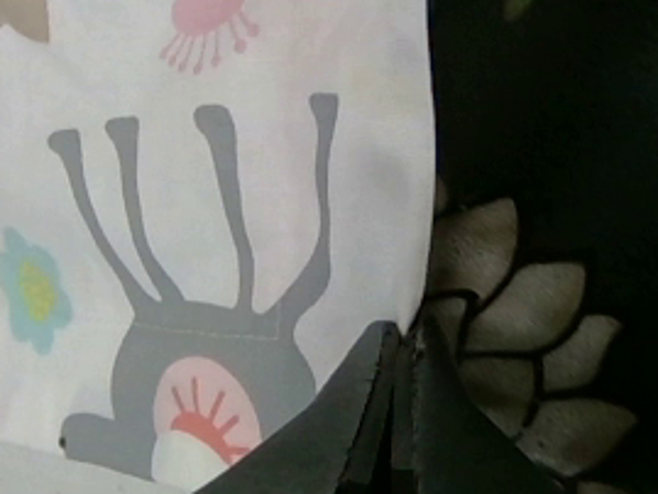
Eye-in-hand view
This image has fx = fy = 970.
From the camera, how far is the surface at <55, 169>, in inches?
8.1 in
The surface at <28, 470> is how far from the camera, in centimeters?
24.9 cm
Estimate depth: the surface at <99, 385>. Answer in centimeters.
21.7 cm
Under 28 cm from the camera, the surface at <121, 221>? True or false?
True
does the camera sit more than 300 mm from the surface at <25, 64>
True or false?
False
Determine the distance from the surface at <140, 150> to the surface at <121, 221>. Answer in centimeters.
1.7 cm
